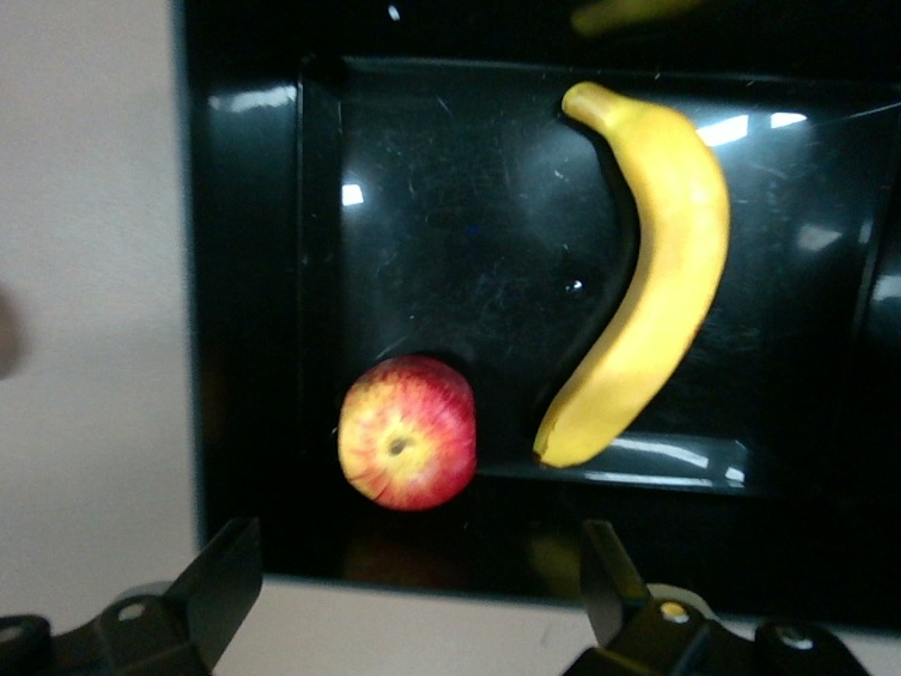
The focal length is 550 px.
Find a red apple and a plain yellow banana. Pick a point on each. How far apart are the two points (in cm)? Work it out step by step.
Red apple: pixel (408, 433), depth ≈ 24.5 cm
Plain yellow banana: pixel (655, 266), depth ≈ 25.1 cm
Difference across the image ≈ 13.6 cm
Depth difference = 25.1 − 24.5 = 0.6 cm
Distance = √(difference across the image² + depth difference²) = √(13.6² + 0.6²) = 13.6 cm
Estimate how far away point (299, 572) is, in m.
0.23
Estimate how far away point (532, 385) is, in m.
0.30
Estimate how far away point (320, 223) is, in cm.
29.2
